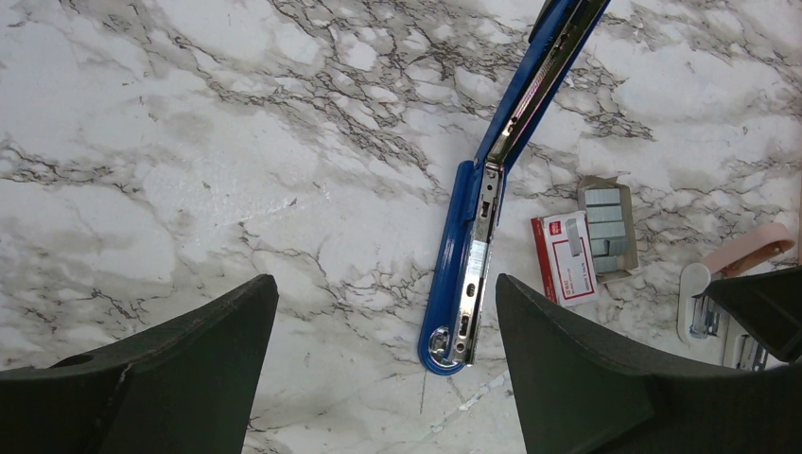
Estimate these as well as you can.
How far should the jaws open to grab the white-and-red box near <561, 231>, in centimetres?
Best guess: 4 cm.
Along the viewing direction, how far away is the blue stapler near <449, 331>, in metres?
About 0.27 m.
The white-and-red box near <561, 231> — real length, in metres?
Somewhere around 0.07 m.
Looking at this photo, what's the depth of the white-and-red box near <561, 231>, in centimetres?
30 cm or so.
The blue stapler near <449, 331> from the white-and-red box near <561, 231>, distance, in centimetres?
Just about 11 cm.
